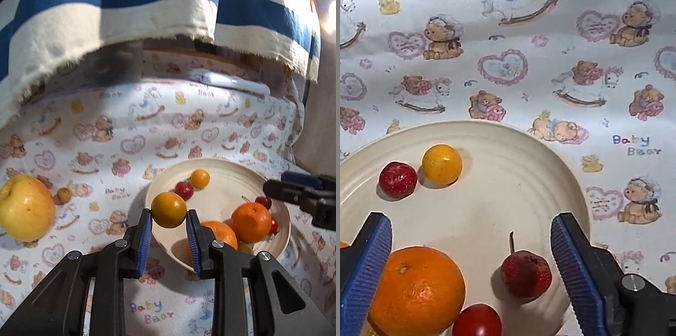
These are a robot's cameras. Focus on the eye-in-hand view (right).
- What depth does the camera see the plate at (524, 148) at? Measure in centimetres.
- 22 centimetres
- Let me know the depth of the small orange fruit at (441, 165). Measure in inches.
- 9 inches
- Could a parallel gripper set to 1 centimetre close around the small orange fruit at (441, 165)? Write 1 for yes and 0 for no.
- 0
